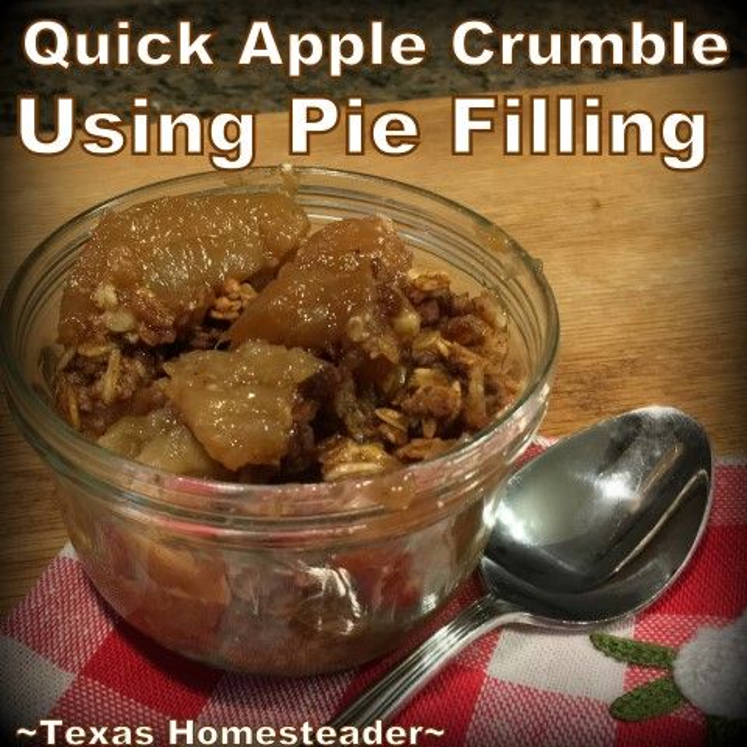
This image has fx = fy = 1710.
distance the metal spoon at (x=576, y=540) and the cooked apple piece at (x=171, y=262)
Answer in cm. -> 9.6
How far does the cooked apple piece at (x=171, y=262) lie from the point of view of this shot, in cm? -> 29.8
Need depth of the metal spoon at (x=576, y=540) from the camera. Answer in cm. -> 33.0
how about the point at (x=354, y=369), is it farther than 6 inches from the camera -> Yes
